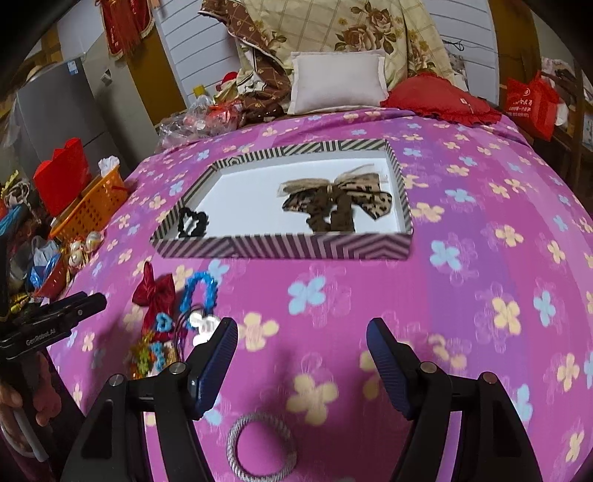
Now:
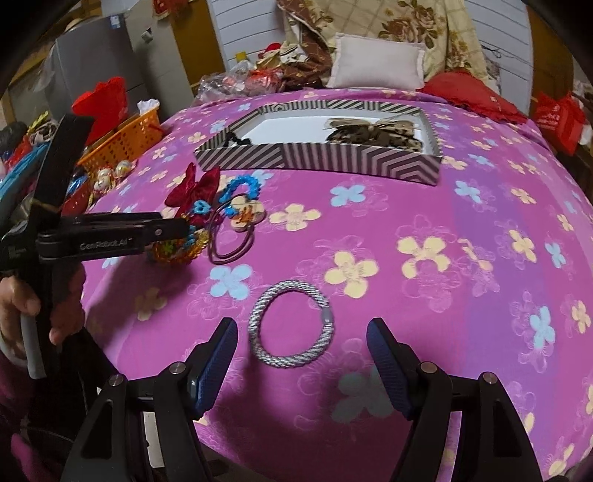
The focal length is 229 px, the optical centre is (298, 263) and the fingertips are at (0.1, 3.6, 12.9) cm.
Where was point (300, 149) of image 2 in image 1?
[249, 242]
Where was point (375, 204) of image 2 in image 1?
[337, 305]
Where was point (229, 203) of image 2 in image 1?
[189, 315]
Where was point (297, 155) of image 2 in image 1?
[248, 246]
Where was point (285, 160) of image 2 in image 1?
[238, 251]
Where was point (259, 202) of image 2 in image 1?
[216, 317]
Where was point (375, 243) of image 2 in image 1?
[335, 361]
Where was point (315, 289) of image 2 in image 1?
[278, 420]
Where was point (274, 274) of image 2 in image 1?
[240, 402]
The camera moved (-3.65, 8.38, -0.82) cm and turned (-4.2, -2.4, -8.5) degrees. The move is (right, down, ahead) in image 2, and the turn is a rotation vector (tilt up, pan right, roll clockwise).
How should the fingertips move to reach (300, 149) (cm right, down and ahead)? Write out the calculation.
In image 1: (249, 242)
Lens distortion: too large to triangulate
Depth ≈ 23.6 cm
Right of the camera ≈ 0.2 cm
Down from the camera ≈ -12.9 cm
Offset = (right, down, depth) - fingertips = (0.2, -12.9, 23.6) - (0.1, 3.6, 12.9) = (0.1, -16.5, 10.7) cm
Between the fingers? no
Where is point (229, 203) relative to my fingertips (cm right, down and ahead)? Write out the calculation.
In image 1: (189, 315)
Lens distortion: too large to triangulate
Depth ≈ 22.6 cm
Right of the camera ≈ -7.2 cm
Down from the camera ≈ -6.3 cm
Offset = (right, down, depth) - fingertips = (-7.2, -6.3, 22.6) - (0.1, 3.6, 12.9) = (-7.3, -9.9, 9.7) cm
Between the fingers? no
